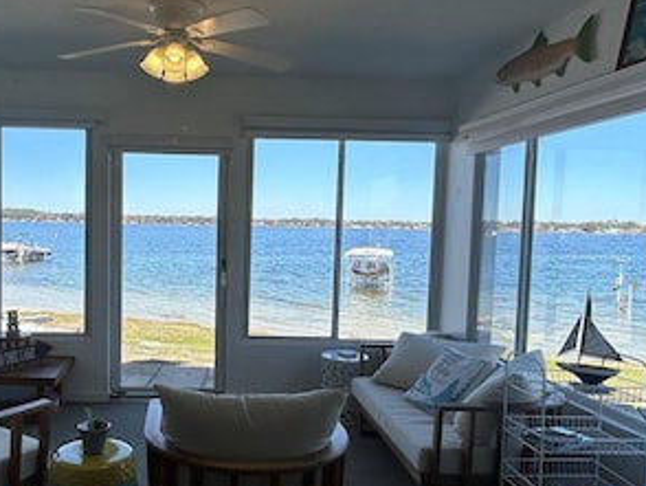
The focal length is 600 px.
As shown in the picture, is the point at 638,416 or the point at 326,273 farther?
the point at 326,273

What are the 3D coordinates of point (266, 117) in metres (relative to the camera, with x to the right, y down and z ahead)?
(-0.46, -0.95, 4.61)

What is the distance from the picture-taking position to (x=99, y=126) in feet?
14.4

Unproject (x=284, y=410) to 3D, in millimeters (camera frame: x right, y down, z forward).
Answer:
(-142, 565, 2036)

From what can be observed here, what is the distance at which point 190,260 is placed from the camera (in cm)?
473

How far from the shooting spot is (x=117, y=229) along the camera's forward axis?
178 inches

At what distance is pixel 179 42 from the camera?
2890 millimetres

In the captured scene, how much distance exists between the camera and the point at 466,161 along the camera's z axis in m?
4.75

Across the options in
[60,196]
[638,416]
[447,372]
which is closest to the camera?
[638,416]

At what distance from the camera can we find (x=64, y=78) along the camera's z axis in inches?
170

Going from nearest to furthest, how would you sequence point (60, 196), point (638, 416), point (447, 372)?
point (638, 416) < point (447, 372) < point (60, 196)

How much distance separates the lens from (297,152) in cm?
483

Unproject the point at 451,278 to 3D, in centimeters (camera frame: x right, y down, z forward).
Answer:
(94, 28, 493)

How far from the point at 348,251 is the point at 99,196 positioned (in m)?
2.02

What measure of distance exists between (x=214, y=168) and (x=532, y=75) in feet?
7.43

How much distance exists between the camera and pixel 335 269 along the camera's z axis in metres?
4.96

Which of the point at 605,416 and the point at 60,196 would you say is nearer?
the point at 605,416

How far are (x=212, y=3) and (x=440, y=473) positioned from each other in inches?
101

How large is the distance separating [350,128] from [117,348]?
250 cm

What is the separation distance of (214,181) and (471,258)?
199 centimetres

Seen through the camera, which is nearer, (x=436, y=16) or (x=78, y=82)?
(x=436, y=16)

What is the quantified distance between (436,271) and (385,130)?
1.21m

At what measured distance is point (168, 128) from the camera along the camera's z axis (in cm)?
450
